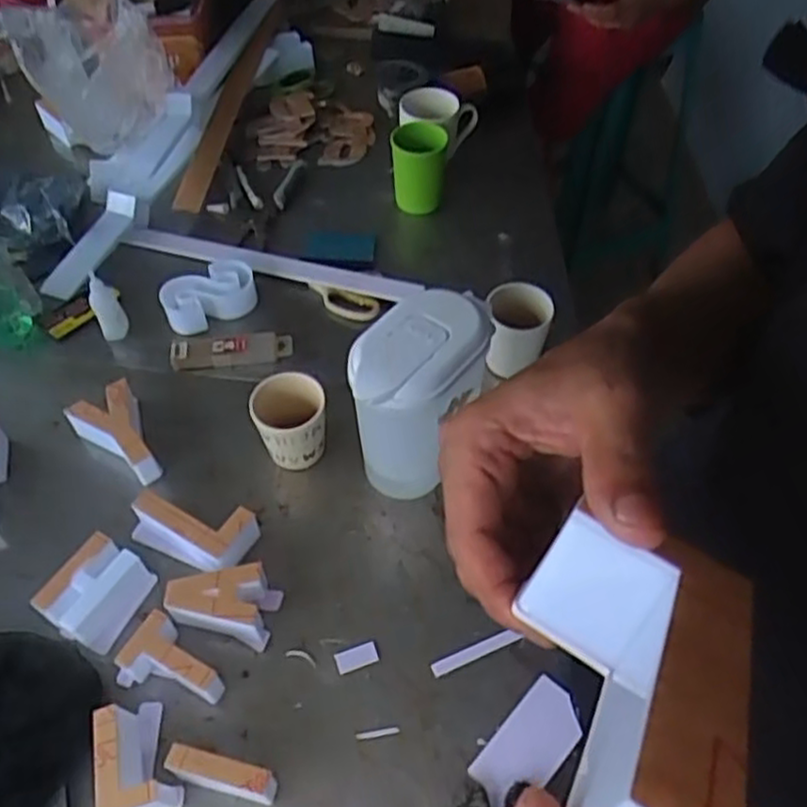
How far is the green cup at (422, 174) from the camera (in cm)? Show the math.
Edge pixels: (420, 120), (419, 215)
True size ~ 12.9 cm
Size in the image = sqrt((420 - 419)**2 + (215 - 120)**2) = 95 px
Focal length ~ 730 px
Distance from the camera = focal length * true size / size in the image = 730 * 12.9 / 95 = 99.1 cm
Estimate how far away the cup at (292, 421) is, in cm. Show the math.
Edge pixels: (287, 371), (287, 470)
True size ~ 10.2 cm
Size in the image = 470 - 371 = 99 px
Distance from the camera = focal length * true size / size in the image = 730 * 10.2 / 99 = 75.2 cm
